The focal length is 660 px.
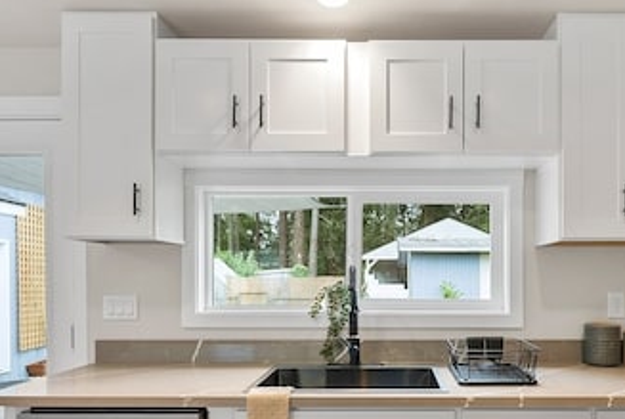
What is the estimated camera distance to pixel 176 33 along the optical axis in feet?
9.73

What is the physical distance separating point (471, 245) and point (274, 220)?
0.93m

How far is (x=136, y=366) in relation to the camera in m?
2.94

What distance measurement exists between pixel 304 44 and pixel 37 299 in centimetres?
173

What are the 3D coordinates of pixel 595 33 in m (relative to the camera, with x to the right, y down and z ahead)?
(1.11, -0.68, 2.55)

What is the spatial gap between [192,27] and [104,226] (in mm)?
906

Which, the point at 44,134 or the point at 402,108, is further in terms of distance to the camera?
the point at 44,134

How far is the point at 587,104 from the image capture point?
8.30 ft

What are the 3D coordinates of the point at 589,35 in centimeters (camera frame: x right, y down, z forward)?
(109, -68, 256)

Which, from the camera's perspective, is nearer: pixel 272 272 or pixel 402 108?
pixel 402 108

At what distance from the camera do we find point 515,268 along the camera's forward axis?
113 inches

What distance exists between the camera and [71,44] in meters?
2.76

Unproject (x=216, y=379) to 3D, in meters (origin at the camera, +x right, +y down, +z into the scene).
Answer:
(-0.36, 0.65, 2.49)

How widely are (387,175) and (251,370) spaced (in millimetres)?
1059

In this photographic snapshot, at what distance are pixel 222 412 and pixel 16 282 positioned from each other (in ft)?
4.99

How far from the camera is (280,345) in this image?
2934 millimetres

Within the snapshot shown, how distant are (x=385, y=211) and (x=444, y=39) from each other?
80 centimetres

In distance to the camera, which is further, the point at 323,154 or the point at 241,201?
the point at 241,201

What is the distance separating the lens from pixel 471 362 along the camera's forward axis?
258 centimetres

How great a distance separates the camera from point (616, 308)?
279 cm

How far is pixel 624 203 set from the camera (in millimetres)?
2478
